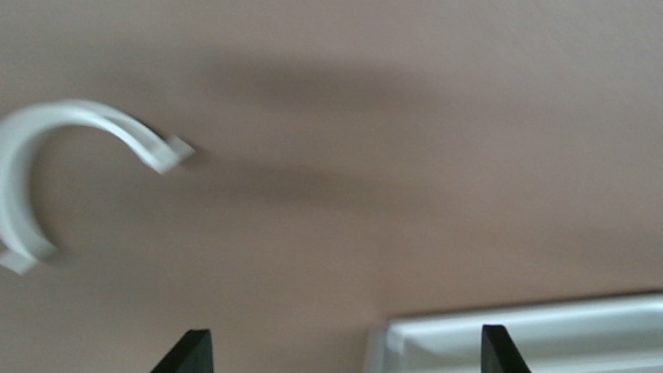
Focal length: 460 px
> does the white curved clip fall within 0.2 meters of gripper tips
no
